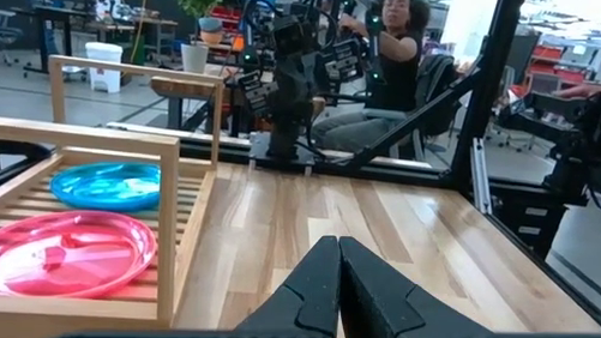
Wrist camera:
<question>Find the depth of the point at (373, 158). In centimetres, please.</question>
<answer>81</answer>
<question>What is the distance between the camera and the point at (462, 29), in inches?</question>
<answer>188</answer>
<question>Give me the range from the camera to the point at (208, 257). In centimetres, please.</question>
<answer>43</answer>
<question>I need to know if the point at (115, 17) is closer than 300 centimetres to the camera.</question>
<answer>no</answer>
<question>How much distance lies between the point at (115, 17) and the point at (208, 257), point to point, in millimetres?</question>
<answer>5625</answer>
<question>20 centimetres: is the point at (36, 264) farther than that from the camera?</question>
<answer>yes</answer>
